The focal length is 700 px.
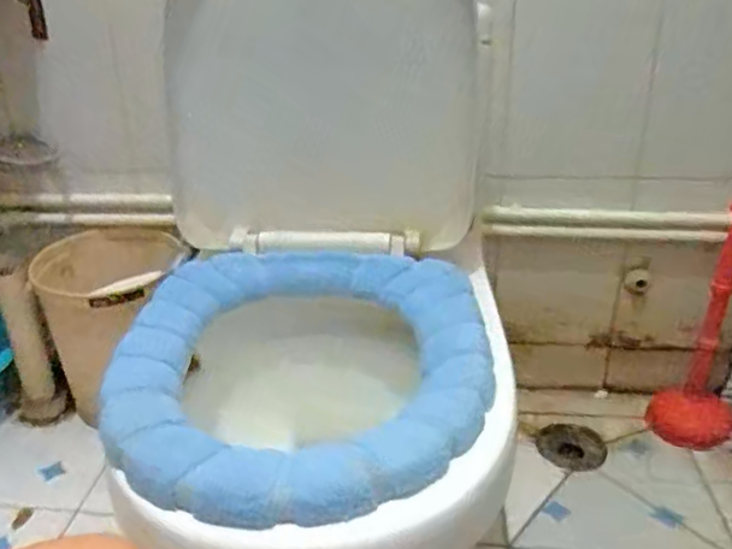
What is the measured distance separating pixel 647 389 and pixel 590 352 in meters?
0.114

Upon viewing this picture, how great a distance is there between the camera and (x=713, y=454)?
107.3 cm

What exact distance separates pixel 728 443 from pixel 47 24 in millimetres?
1240

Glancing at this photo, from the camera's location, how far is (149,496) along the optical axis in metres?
0.466

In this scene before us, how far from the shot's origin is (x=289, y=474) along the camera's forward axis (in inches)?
18.31

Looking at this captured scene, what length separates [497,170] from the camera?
1074 mm

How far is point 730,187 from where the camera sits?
3.330 ft

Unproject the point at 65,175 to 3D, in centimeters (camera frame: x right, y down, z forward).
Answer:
(-50.4, -16.7, 116.0)

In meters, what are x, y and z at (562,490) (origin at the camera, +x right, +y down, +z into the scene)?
(0.288, 0.316, 1.025)

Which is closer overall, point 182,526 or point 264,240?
point 182,526

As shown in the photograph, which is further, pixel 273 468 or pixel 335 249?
pixel 335 249

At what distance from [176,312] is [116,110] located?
604mm

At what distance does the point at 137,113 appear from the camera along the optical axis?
1143 millimetres

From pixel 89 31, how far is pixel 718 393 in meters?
1.177

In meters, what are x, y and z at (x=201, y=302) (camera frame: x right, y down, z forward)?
(-0.167, 0.029, 0.706)

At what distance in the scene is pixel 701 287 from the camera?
1.076 meters

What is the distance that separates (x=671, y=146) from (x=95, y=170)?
89.9cm

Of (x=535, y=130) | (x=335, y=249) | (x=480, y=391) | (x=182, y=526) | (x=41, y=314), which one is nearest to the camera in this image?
(x=182, y=526)

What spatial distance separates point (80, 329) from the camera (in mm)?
1068

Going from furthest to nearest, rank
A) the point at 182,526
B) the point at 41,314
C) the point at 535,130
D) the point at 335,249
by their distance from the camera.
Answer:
the point at 41,314
the point at 535,130
the point at 335,249
the point at 182,526

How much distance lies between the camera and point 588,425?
116.6cm

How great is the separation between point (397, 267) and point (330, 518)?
34.6cm

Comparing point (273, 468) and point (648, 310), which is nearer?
point (273, 468)
